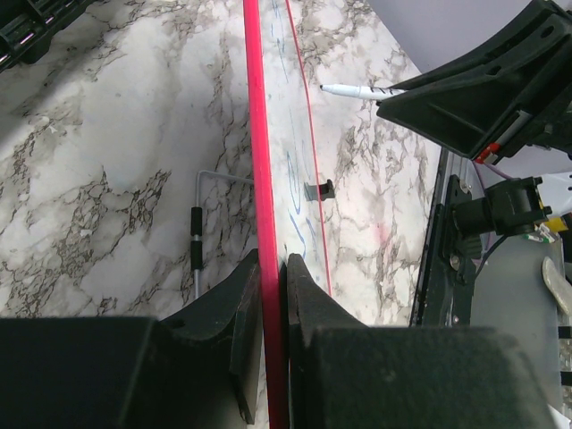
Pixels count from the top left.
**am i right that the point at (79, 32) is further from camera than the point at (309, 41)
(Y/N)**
N.

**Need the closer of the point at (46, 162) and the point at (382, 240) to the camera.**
The point at (46, 162).

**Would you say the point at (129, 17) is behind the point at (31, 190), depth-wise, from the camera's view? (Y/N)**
Y.

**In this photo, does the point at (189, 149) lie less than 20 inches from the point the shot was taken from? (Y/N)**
Y.

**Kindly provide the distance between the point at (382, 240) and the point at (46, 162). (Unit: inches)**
About 16.0 inches.

